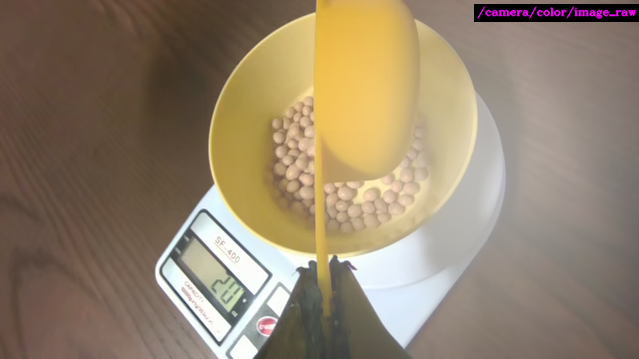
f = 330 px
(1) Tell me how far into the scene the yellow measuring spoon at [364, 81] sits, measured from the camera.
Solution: 3.7 inches.
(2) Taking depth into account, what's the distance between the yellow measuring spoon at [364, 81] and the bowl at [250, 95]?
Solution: 3.7 inches.
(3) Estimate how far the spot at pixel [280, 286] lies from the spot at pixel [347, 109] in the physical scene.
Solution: 5.1 inches.
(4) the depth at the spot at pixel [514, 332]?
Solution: 6.8 inches.
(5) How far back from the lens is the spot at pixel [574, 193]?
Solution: 7.2 inches.
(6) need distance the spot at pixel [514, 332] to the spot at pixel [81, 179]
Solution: 13.5 inches.
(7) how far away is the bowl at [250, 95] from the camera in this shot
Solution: 6.8 inches.
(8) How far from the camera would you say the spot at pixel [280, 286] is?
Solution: 7.5 inches.
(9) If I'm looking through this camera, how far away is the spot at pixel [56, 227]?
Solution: 10.8 inches.
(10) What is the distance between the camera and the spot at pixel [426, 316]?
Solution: 6.6 inches.
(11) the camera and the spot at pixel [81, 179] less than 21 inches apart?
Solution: Yes.
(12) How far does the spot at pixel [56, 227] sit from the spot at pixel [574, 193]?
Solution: 15.1 inches.
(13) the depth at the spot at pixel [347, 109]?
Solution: 3.7 inches.
